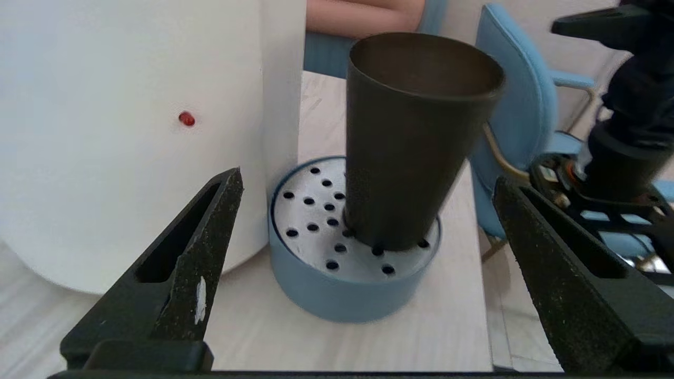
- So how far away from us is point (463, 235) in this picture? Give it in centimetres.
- About 31.1 centimetres
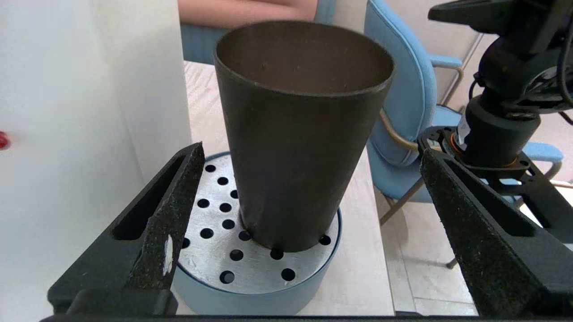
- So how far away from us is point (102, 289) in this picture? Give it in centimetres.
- About 6.1 centimetres
